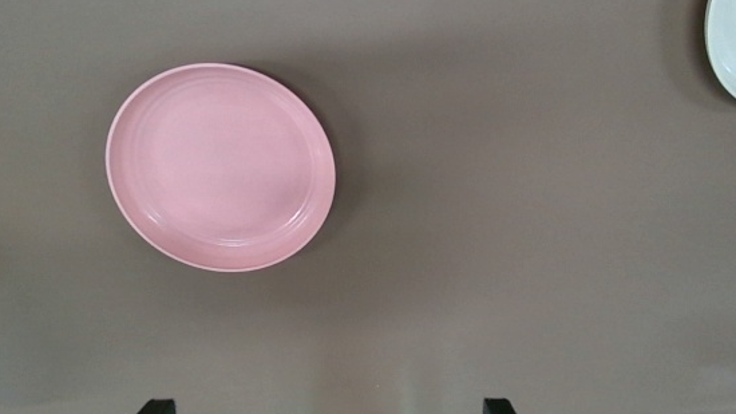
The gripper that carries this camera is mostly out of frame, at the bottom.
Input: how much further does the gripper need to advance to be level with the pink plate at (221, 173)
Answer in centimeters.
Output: 32.0 cm
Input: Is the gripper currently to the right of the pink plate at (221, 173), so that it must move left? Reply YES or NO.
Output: YES
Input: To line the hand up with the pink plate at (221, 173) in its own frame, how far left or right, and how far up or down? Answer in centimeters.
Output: 12.2 cm left, then 7.1 cm up
